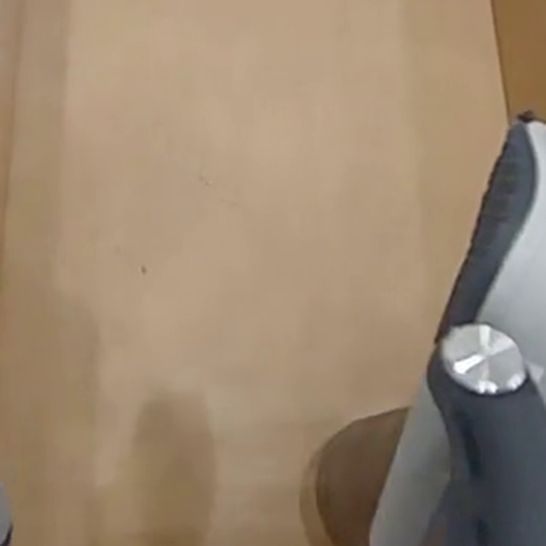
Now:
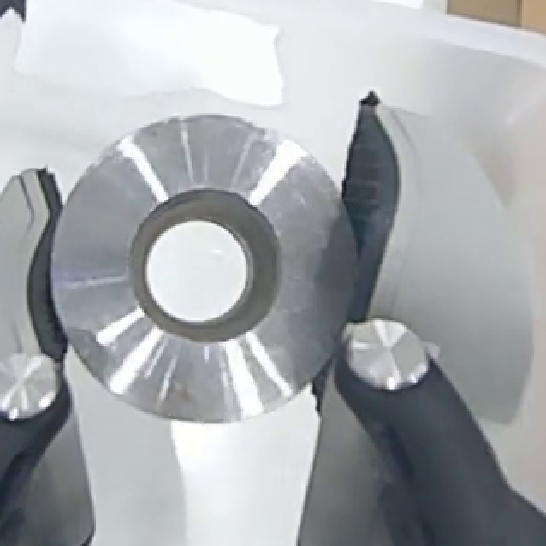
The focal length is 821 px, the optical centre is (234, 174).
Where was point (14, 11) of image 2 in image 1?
out of view
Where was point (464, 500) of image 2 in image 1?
on the gripper
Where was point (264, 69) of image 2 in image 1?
out of view
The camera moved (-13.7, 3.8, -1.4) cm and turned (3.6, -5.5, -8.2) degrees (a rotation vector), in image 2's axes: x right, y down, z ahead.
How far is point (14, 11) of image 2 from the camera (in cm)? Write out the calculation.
Same point in image 1: out of view, so can't triangulate
Depth by eye ≈ 21.6 cm
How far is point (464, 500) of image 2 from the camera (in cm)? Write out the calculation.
Same point in image 1: it moves with the camera, so can't triangulate
Depth by eye ≈ 7.5 cm
